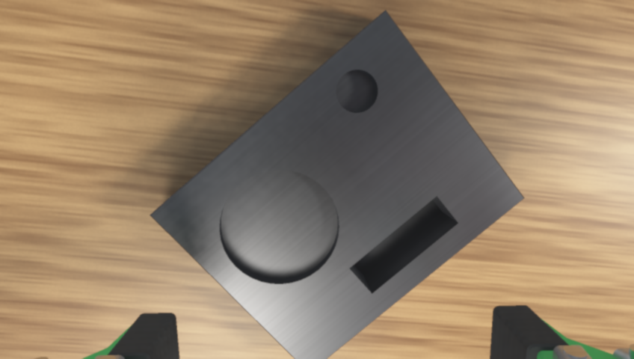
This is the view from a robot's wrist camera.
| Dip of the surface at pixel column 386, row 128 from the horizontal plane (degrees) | 0° |
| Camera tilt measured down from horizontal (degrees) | 78° |
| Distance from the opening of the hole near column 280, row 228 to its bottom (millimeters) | 4 millimetres |
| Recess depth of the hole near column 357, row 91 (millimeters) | 6 millimetres |
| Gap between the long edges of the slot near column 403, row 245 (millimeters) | 14 millimetres |
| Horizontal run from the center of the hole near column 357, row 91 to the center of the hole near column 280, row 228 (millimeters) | 54 millimetres |
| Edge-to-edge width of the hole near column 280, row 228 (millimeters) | 42 millimetres |
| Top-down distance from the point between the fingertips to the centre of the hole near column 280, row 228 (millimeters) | 30 millimetres |
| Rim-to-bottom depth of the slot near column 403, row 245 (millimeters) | 16 millimetres |
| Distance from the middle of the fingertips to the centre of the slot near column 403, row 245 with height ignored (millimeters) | 35 millimetres |
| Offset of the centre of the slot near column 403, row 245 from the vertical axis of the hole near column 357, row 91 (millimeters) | 58 millimetres |
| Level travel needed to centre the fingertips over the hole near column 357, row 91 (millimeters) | 74 millimetres |
